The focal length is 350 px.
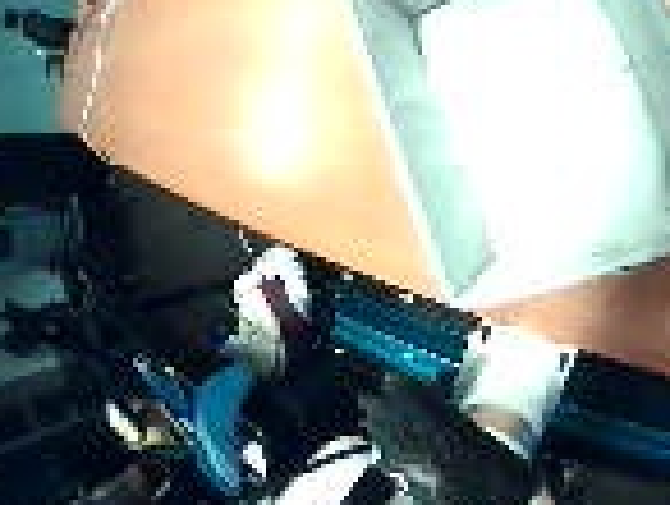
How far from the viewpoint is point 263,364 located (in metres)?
1.39

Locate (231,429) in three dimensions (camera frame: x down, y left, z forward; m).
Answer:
(0.331, 0.204, 0.611)

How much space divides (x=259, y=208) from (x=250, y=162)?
90 millimetres

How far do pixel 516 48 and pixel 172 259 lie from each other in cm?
316.1

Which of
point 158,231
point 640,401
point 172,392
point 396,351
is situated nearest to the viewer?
point 640,401

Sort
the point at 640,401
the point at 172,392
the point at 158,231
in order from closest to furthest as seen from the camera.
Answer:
the point at 640,401
the point at 172,392
the point at 158,231

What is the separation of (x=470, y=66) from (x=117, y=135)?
122.8 cm

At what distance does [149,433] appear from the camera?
90.9cm

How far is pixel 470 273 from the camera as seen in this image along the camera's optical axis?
0.30 meters

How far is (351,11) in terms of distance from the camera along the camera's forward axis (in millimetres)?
267

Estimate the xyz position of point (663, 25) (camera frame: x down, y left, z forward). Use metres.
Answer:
(-0.164, -0.227, 0.138)

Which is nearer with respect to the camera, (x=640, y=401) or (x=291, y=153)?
(x=640, y=401)

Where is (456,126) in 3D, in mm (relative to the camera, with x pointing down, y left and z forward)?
(-153, -143, 377)

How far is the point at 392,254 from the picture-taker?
47.8 cm

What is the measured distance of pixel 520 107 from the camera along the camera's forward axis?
327 mm

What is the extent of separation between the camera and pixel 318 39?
50.5 centimetres

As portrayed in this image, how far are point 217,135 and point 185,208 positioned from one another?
7.483 feet

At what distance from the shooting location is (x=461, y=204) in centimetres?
33.2

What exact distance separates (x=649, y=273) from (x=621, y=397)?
0.19m

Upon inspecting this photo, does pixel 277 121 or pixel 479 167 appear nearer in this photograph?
pixel 479 167

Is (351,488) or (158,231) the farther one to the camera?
(158,231)

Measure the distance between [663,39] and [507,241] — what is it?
0.870 ft

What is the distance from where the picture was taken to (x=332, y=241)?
21.32 inches
